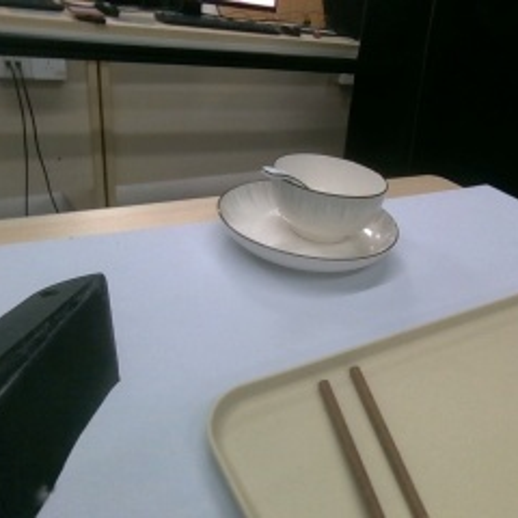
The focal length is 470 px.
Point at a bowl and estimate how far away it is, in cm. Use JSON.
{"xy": [329, 208], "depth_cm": 41.9}
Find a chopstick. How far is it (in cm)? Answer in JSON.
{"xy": [331, 404], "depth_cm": 28.9}
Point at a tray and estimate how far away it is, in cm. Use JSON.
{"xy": [512, 450], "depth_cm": 28.5}
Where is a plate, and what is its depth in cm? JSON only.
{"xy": [249, 214], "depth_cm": 49.4}
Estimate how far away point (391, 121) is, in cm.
144.9
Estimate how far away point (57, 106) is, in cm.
138.5
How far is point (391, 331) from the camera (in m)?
0.378
